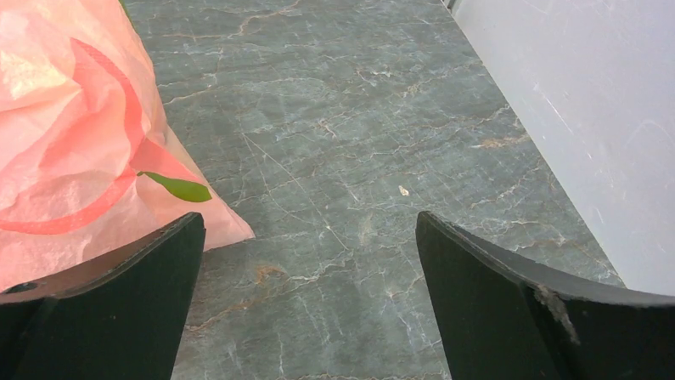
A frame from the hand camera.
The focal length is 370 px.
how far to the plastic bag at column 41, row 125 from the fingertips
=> 9.5 cm
